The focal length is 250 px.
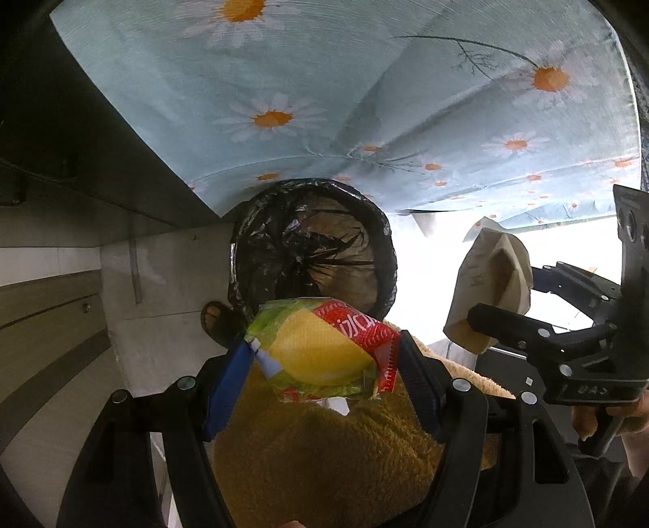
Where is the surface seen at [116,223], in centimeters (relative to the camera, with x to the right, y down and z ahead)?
(-71.3, -16.5, 61.8)

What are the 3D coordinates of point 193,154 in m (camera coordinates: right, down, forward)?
(-0.114, -0.101, 0.178)

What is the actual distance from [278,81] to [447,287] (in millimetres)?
1149

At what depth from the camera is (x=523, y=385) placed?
756mm

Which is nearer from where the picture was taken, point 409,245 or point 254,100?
point 254,100

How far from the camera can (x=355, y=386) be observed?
0.344 ft

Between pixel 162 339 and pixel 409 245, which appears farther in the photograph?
pixel 409 245

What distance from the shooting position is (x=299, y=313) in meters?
0.106

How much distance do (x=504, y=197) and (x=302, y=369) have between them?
1.568ft

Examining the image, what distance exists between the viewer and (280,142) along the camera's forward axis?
0.651 feet

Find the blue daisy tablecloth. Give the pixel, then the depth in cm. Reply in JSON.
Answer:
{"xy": [365, 102], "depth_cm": 13.5}

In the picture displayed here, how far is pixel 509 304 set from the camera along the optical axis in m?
0.111

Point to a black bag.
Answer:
[312, 252]

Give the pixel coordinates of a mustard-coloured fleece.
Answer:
(333,459)

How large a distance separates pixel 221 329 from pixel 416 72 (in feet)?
2.689

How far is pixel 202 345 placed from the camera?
75.6cm

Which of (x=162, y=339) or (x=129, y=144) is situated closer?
(x=129, y=144)

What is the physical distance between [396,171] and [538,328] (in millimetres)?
258

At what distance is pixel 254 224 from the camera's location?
350mm

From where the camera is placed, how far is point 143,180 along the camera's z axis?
25.9 centimetres
